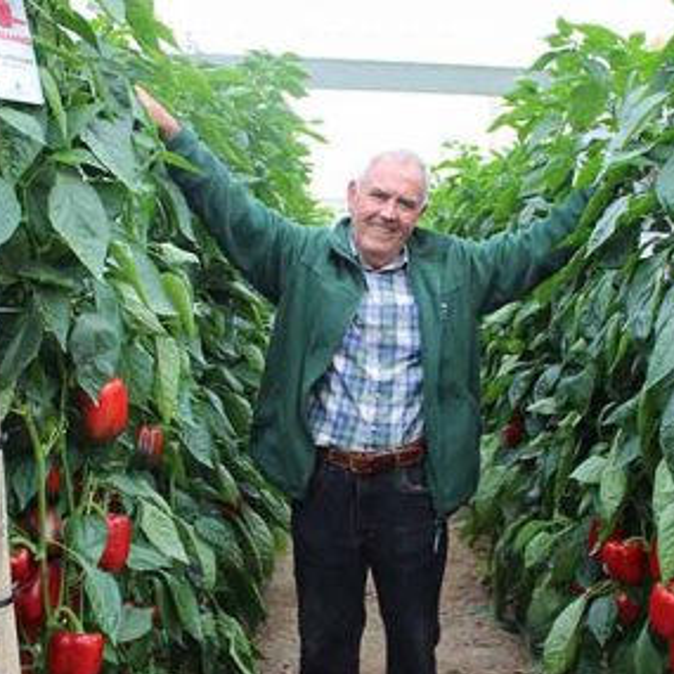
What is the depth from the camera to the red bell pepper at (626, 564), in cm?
224.8
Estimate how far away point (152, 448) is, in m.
2.226
